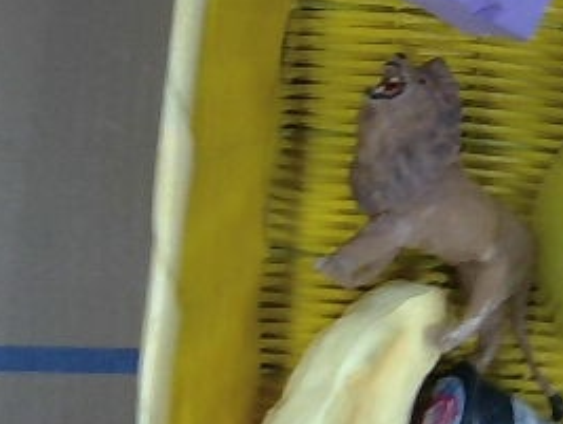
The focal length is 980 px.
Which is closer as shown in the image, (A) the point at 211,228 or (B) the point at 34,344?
(A) the point at 211,228

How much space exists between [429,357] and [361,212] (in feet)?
0.179

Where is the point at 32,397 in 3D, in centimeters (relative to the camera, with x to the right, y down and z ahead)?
(-9.1, 6.8, 35.9)

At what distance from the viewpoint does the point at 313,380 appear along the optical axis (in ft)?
1.039

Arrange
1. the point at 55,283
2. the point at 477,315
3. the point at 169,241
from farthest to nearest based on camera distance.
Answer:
the point at 55,283, the point at 477,315, the point at 169,241

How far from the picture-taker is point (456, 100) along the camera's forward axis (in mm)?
315

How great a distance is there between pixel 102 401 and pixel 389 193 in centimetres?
13.5

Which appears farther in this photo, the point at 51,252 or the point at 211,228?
the point at 51,252

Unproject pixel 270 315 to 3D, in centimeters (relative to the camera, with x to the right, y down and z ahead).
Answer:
(-0.4, 3.7, 35.0)

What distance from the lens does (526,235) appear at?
0.334m

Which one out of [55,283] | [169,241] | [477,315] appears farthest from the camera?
[55,283]

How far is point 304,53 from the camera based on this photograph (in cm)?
33.1

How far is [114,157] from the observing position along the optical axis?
0.341m

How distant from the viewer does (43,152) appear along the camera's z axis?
0.339 m

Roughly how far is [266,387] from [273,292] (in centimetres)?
3.5

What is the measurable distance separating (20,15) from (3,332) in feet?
0.371

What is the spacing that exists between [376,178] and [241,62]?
0.185 ft

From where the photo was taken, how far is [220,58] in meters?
0.283

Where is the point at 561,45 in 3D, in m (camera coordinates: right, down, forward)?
(0.097, -0.058, 0.337)

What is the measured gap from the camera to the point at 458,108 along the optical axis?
12.39 inches

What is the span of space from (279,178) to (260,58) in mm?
47

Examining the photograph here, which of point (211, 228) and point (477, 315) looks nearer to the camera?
point (211, 228)

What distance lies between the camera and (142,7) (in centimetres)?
32.9
